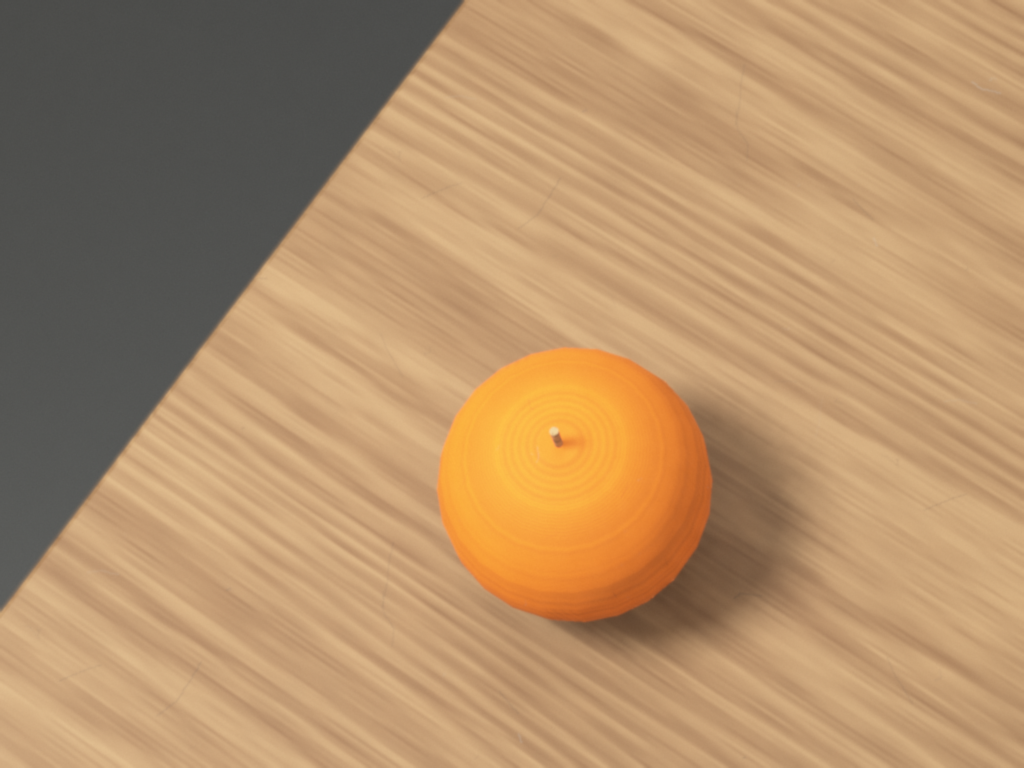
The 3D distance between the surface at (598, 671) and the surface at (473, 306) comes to 0.121 m.
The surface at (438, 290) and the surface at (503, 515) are 0.118 m apart.
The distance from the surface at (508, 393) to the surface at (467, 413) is 0.015 m.
